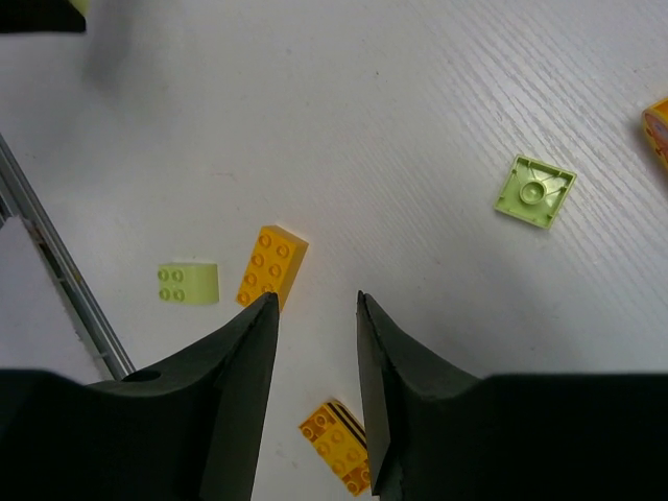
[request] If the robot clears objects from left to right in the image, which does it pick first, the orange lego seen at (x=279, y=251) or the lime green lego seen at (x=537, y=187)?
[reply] the orange lego
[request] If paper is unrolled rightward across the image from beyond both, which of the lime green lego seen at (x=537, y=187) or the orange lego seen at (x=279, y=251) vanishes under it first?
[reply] the orange lego
